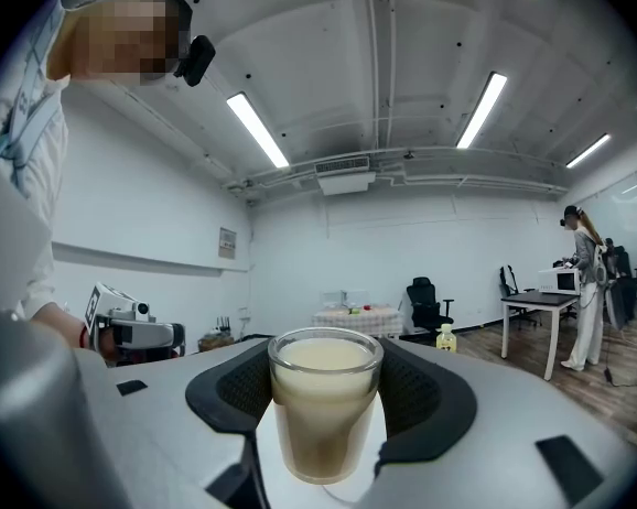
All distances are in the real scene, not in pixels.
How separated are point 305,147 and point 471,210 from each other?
328.6 cm

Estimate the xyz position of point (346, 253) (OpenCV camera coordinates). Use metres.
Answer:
(0.500, -0.010, 2.916)

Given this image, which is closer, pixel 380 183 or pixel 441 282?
pixel 441 282

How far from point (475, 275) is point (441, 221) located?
118.2 cm

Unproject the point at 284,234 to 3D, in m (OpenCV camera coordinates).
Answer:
(-0.673, -0.407, 3.274)

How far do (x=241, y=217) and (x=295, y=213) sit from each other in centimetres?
112.1

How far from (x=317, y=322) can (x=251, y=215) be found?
2800 mm

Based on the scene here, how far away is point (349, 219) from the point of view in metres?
2.99

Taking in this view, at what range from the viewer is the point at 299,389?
6.5cm

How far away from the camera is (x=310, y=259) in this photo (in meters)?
3.06

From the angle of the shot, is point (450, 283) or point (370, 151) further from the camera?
point (450, 283)

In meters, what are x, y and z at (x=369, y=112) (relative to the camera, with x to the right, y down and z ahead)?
(0.681, -1.954, 1.807)

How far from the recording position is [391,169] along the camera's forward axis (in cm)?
243.2

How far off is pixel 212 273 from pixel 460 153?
487.5 centimetres

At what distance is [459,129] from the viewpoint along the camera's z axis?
74.46 inches

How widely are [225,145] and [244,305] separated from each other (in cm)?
287.3

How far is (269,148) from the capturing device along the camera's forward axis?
1.85 metres

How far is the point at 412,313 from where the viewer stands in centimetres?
227.8

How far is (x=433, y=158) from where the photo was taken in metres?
2.28

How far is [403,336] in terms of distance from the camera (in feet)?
8.02

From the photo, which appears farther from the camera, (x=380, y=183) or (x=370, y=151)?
(x=380, y=183)
